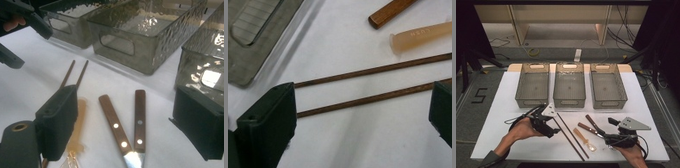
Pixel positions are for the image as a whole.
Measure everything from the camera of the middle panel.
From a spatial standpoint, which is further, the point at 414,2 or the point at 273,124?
the point at 414,2

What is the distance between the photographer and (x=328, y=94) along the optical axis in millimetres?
183

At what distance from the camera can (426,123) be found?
0.534 feet

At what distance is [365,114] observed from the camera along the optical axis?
0.567 feet

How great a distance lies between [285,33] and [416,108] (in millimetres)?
161

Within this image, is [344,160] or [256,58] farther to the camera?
[256,58]

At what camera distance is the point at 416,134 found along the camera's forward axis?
0.528 ft

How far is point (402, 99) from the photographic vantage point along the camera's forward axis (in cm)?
17.2

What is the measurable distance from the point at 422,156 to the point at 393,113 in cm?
4.3

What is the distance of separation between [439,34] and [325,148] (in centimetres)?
15.5

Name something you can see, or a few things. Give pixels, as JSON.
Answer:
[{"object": "clear bowl", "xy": [441, 28]}]

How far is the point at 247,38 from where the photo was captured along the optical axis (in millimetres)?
167

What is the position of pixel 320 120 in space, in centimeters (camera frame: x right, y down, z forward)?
(-1.8, 3.4, 17.6)

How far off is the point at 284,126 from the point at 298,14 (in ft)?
0.556

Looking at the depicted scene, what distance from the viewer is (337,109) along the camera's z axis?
0.177 metres

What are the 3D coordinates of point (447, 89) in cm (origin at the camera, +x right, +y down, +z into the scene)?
(4.9, 0.2, 8.2)

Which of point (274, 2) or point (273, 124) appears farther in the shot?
point (274, 2)

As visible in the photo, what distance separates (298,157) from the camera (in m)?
0.168
